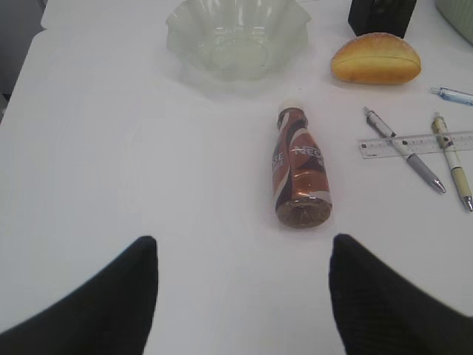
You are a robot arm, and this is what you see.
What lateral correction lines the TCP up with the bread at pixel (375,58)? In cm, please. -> 17.8 right
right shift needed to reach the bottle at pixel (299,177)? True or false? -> true
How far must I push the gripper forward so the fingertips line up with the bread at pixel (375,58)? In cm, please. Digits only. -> 40.4
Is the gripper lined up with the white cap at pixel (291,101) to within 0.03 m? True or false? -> false
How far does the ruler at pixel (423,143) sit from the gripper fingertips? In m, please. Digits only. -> 0.401
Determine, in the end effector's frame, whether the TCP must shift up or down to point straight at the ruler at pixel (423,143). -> down
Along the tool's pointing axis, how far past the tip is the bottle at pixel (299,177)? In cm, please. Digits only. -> 23.2
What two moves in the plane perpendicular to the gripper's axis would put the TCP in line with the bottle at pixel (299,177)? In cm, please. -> 5.9 right, 6.7 down
